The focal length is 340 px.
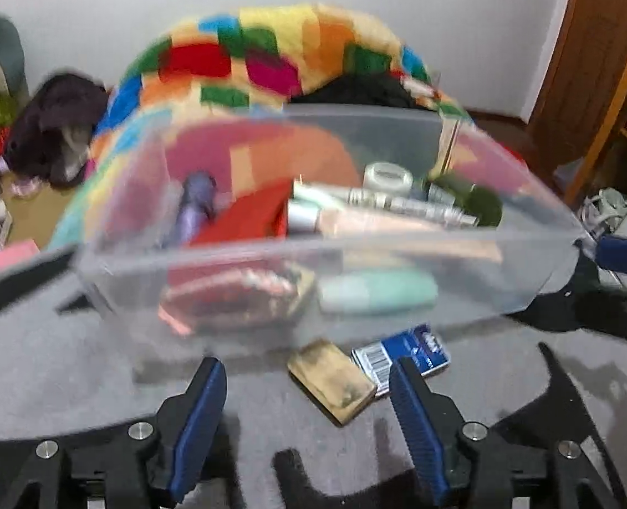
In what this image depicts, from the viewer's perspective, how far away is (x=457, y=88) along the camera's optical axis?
6.043 feet

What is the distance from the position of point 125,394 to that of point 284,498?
93 millimetres

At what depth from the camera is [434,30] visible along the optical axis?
1.51 m

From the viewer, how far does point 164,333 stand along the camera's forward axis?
14.2cm

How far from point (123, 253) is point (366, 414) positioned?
0.455 feet

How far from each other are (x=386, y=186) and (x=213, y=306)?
0.556ft

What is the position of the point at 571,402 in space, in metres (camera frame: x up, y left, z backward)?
(-0.087, -0.159, -0.149)

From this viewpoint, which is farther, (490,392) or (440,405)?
(490,392)

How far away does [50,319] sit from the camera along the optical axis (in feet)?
0.54

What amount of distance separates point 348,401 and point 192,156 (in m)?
0.20

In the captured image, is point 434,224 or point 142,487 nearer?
point 142,487

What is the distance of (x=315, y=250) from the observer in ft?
0.41

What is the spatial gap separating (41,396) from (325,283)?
6.50 inches

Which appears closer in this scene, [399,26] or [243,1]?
[243,1]

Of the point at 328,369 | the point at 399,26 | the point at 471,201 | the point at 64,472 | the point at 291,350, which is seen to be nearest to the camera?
the point at 64,472

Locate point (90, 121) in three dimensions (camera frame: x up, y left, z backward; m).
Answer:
(0.328, 0.525, -0.637)

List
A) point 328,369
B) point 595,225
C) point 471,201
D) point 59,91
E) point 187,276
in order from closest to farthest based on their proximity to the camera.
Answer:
1. point 187,276
2. point 328,369
3. point 471,201
4. point 59,91
5. point 595,225

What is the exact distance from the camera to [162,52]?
60.1 centimetres

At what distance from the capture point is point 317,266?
5.13 inches

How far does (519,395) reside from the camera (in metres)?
0.15

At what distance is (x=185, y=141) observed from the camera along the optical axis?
0.23 m

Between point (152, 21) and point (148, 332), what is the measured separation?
5.366ft

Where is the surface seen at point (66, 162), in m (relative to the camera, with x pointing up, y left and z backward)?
(0.243, 0.613, -0.665)
